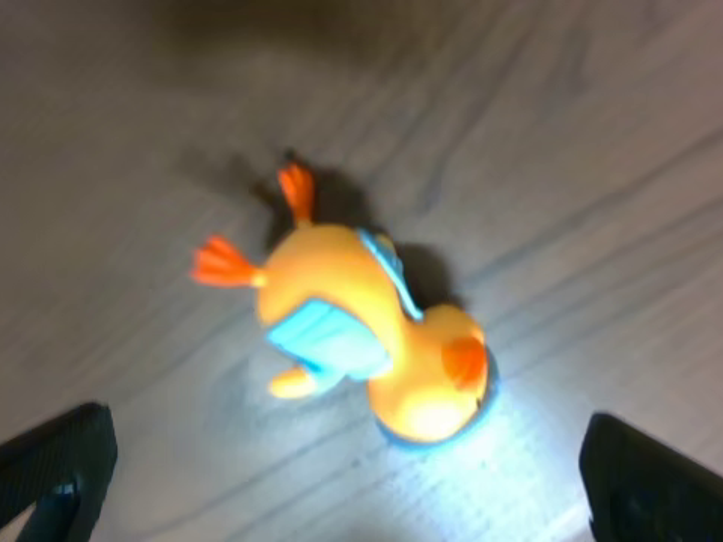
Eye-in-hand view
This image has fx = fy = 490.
### Could you estimate how far the spot at pixel (351, 181) is from the camera? Measure in centimeters. Answer in JSON.
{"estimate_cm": 20.0}

### Work out how far the spot at pixel (2, 247) is from the camera's viewpoint. Measure in centimeters. Answer in JSON.
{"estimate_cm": 19.7}

### How far away does the spot at pixel (201, 23) sit from the point where this was shot? Measure in centimeters. Answer in JSON.
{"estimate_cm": 18.0}

### Let me know the depth of the spot at pixel (695, 324). Measure in centimeters. Answer in JSON.
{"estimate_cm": 22.6}

### Determine whether the spot at pixel (247, 485) is positioned farther from the camera than the spot at pixel (137, 265). Answer in JSON.
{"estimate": true}

### For this image, determine the depth of the spot at pixel (714, 229). Measure in centimeters. Answer in JSON.
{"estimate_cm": 21.4}

